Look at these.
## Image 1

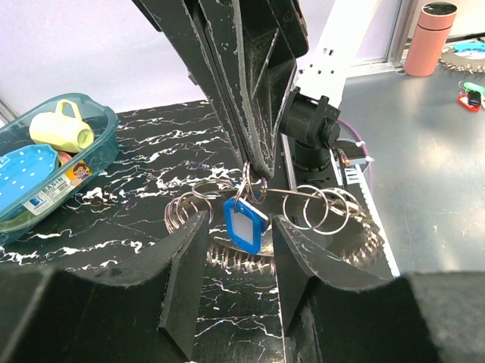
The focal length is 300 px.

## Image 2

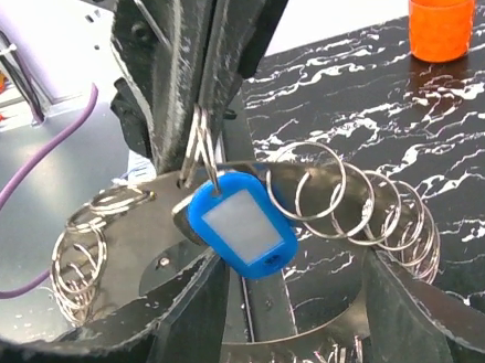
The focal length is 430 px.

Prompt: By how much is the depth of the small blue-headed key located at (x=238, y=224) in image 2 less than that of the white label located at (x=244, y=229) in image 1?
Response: 3.1 cm

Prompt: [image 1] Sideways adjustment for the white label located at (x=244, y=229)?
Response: right 0.2 cm

